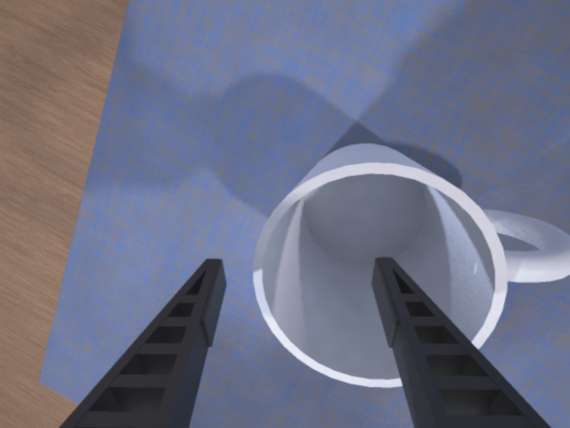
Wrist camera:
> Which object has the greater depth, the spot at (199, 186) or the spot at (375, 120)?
the spot at (199, 186)
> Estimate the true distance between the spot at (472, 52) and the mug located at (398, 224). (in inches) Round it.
4 inches
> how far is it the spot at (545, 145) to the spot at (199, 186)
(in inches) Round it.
7 inches
